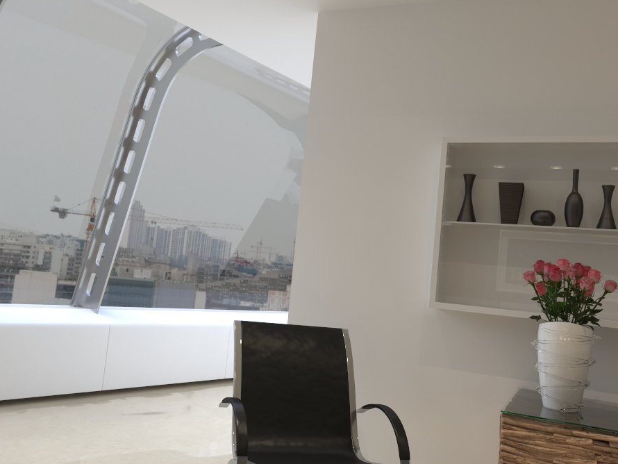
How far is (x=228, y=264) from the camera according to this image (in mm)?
7113

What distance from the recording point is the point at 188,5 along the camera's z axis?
4.00 metres

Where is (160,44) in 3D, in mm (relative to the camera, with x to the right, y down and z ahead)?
(-1290, -1628, 5303)

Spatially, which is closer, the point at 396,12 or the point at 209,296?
the point at 396,12

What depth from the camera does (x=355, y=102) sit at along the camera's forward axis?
3.75 metres

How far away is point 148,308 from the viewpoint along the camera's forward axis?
6414 millimetres

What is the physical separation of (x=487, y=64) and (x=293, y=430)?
2.23 metres

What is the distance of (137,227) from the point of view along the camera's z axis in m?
5.98

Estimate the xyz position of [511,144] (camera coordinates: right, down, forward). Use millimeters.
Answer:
(1046, -455, 3199)

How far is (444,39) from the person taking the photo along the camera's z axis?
11.7 feet

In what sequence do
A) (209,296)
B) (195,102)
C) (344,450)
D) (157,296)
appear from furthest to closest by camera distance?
(209,296) → (157,296) → (195,102) → (344,450)

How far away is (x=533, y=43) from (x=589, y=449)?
2.11 m

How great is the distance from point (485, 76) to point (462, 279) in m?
1.16

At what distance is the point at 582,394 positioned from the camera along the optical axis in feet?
8.70

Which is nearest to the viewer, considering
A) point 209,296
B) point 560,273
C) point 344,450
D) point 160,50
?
point 560,273

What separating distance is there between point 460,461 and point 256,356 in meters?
1.23

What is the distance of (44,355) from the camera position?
16.2ft

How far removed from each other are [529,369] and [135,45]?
4.01 metres

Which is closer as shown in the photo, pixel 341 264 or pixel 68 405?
pixel 341 264

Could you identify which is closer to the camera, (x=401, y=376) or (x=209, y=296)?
(x=401, y=376)

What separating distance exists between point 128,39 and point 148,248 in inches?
81.4

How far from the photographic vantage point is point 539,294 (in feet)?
8.97

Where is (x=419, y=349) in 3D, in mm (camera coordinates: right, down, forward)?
(614, 648, 3441)
